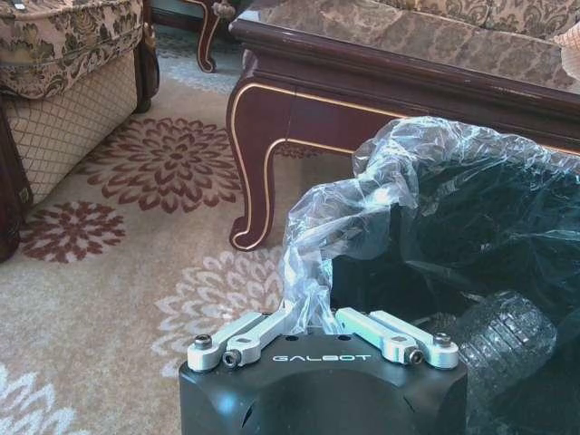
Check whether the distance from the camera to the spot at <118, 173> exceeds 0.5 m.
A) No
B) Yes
B)
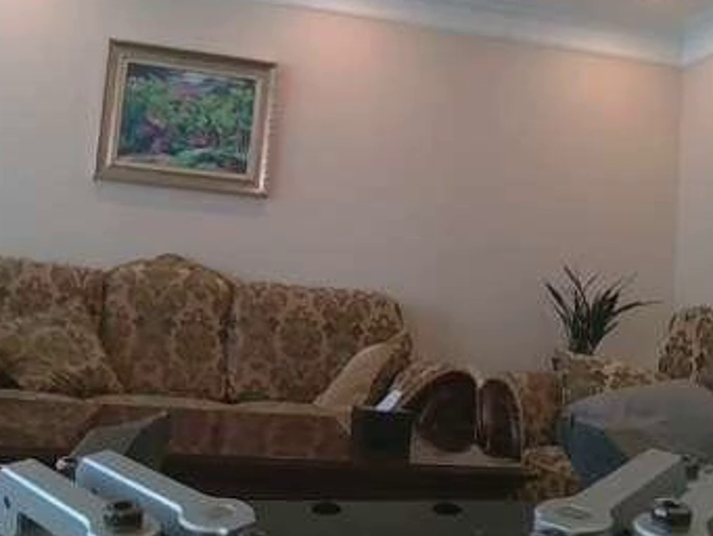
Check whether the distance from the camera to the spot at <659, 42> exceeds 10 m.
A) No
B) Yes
A)
